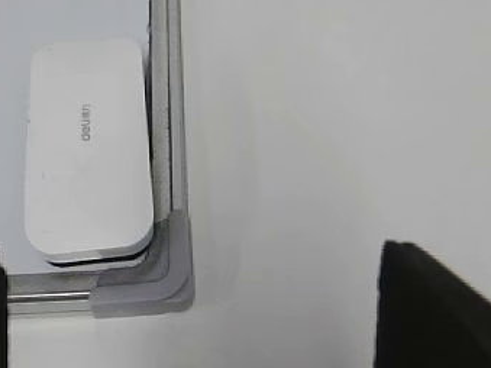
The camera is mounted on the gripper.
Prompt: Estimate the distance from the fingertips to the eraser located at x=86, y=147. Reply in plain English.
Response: roughly 24.6 cm

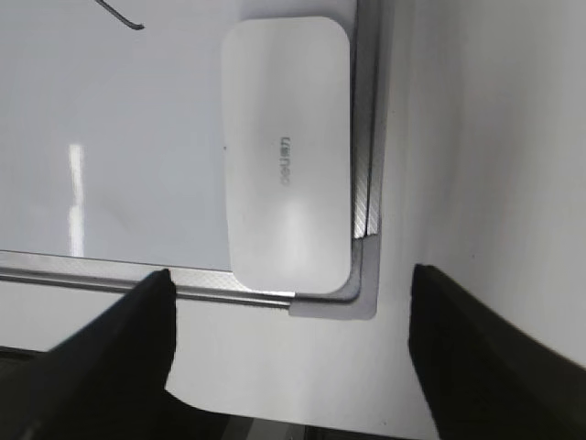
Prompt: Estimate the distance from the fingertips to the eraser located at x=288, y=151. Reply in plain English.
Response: roughly 14.5 cm

